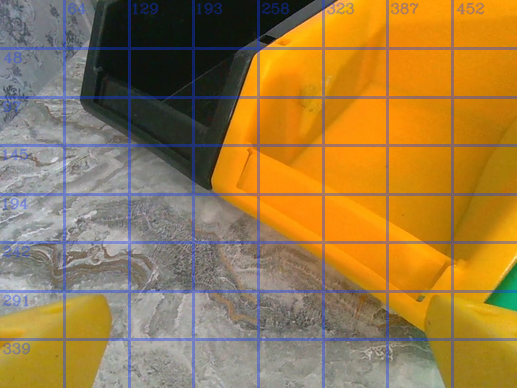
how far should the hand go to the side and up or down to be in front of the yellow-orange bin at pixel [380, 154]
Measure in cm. 7.4 cm right, 0.6 cm up.
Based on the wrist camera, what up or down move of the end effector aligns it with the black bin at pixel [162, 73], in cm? 5.2 cm up.
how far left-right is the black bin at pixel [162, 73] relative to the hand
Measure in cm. 7.9 cm left.
